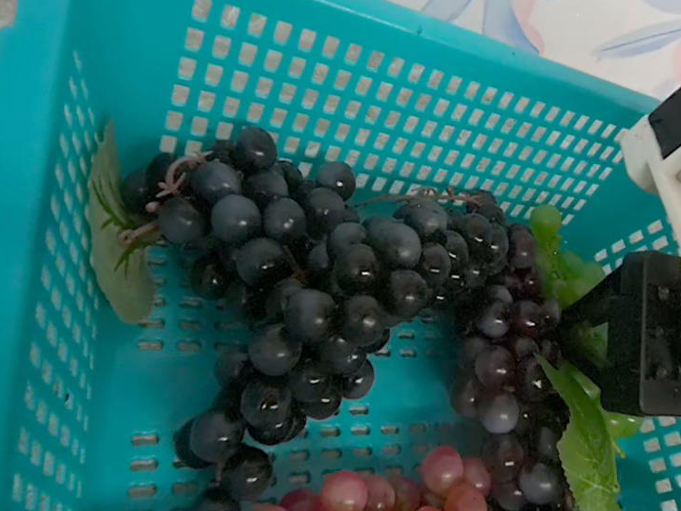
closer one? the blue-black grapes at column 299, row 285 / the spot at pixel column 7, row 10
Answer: Looks like the blue-black grapes at column 299, row 285.
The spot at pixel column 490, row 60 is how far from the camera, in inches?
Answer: About 11.4 inches from the camera.
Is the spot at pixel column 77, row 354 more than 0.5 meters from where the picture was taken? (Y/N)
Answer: N.
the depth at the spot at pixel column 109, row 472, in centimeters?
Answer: About 25.6 centimeters.
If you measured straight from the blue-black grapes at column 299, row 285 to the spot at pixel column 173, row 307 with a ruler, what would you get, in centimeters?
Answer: Straight line: 7.6 centimeters.
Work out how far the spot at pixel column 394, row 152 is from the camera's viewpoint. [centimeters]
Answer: Maybe 32.6 centimeters.
